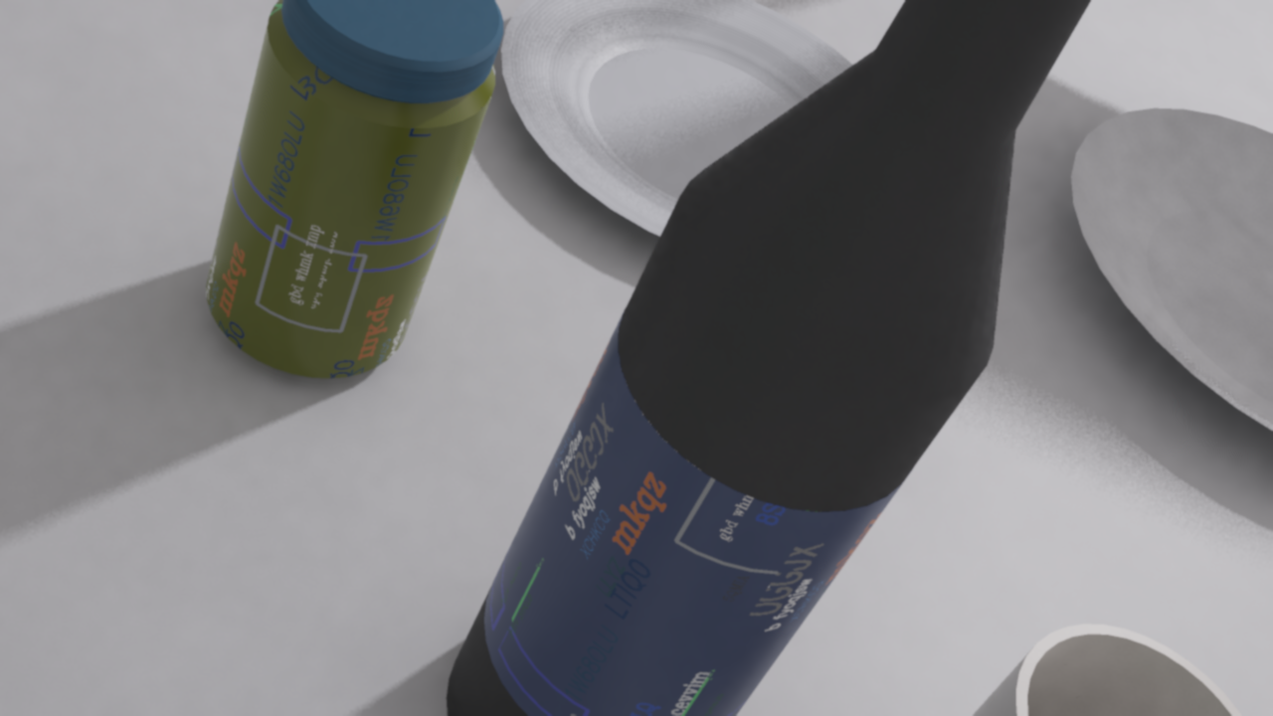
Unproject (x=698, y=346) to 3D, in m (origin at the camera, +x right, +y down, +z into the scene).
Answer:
(0.013, -0.002, 0.351)

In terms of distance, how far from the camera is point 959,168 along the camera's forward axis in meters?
0.326

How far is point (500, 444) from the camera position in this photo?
556 millimetres

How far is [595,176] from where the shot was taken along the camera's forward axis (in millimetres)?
647

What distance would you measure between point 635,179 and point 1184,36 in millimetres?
416

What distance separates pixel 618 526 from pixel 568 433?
3.3cm

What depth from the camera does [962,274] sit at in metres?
0.338

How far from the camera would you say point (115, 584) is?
18.56 inches

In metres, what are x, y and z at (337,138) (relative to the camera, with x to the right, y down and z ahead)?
(-0.083, -0.061, 0.471)

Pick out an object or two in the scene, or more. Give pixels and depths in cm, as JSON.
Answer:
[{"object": "jar", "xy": [348, 176], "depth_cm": 48.0}]

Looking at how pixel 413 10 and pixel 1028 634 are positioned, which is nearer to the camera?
pixel 413 10

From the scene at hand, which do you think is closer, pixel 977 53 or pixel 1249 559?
pixel 977 53

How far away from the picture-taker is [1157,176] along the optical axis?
31.31 inches

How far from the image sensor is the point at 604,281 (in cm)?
62.8

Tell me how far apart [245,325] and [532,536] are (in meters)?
0.153

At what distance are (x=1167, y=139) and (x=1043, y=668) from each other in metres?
0.432

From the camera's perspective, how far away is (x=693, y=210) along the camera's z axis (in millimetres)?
357

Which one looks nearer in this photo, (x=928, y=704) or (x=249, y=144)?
(x=249, y=144)
